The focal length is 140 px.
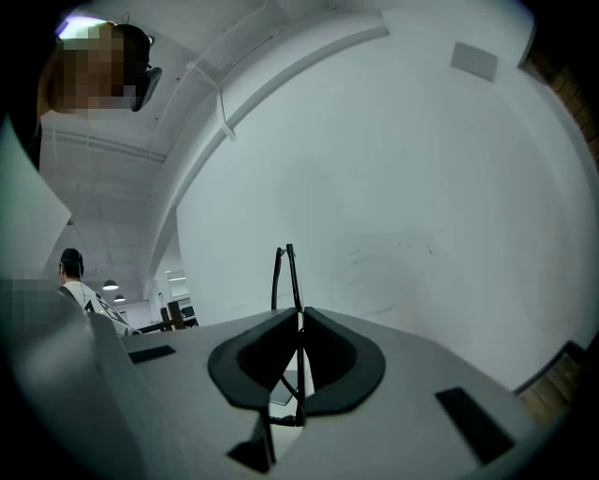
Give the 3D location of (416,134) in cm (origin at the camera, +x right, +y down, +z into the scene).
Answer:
(39.1, -35.1, 33.0)

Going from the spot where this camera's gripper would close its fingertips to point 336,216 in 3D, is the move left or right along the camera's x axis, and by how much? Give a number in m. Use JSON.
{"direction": "right", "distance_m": 0.129}

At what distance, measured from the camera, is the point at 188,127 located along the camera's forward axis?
1.265 m

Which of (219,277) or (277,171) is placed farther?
(219,277)

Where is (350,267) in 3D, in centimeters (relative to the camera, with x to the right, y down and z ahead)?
(16.2, 9.3, 43.4)

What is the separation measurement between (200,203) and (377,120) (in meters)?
1.171

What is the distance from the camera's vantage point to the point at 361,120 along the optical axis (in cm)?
41.6

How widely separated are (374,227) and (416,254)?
148 mm

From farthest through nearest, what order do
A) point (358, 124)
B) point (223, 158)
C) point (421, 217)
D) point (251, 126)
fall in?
point (223, 158), point (251, 126), point (358, 124), point (421, 217)

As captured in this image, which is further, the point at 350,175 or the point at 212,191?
the point at 212,191

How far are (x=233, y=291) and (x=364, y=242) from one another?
691 mm

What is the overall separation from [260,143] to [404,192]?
0.696 m

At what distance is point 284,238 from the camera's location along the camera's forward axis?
1.819 feet

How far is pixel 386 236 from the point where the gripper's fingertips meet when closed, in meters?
0.390

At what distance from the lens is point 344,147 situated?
0.449m

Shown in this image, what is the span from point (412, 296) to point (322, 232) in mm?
352

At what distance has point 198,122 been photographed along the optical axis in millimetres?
1117

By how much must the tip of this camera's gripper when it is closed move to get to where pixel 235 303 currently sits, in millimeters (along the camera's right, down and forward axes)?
(-349, 303, 591)

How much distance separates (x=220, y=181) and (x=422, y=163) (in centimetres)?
101.7

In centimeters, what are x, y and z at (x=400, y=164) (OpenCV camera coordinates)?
(31.8, -23.6, 36.4)

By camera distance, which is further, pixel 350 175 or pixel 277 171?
pixel 277 171

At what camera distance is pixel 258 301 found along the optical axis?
0.613m

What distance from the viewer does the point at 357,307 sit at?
41.4 centimetres

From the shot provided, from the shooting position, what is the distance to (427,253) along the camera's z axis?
32.7cm

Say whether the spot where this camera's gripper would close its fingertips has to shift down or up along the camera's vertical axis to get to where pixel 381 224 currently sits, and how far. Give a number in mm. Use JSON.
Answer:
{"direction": "up", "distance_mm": 96}

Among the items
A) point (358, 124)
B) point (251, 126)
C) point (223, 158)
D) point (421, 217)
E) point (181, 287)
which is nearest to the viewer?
point (421, 217)

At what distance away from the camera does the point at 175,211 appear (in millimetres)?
1294
